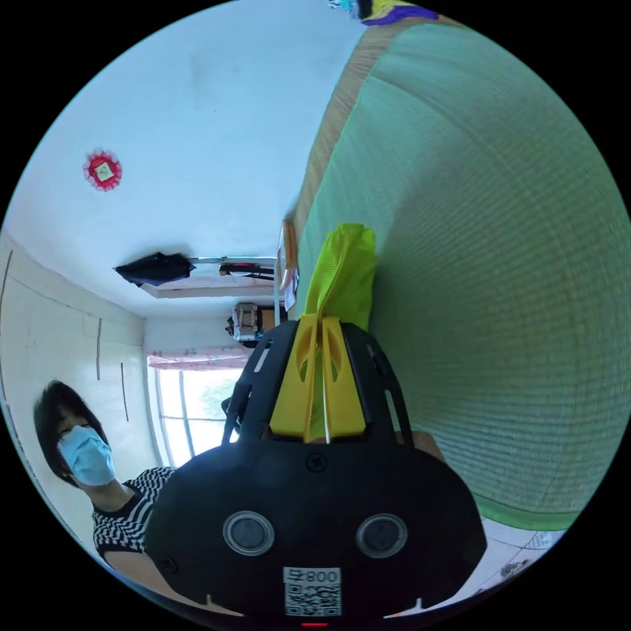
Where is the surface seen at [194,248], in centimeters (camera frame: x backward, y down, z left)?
(-175.2, -84.5, 143.9)

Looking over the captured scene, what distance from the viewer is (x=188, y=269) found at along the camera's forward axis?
186.1cm

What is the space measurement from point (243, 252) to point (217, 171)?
115.3 cm

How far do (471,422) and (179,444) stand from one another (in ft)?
22.553

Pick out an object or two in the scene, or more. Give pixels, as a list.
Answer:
- lime green shirt [342,275]
- green mat [493,263]
- window [191,401]

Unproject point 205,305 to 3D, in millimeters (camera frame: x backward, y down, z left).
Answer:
(-3632, -358, 2526)

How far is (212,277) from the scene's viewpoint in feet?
8.612

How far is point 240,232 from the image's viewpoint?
1.658m

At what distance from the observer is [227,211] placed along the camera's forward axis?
134.7 centimetres

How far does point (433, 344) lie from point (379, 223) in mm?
307

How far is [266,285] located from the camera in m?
3.335

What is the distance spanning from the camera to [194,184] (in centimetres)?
96.7

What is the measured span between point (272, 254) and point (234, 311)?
198.6 cm

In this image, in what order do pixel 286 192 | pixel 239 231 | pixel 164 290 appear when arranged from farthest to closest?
pixel 164 290
pixel 239 231
pixel 286 192

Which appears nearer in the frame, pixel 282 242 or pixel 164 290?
pixel 282 242

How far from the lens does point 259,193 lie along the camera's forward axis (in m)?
1.217

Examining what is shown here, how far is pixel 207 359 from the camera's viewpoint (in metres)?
4.202

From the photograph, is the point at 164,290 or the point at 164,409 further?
the point at 164,409
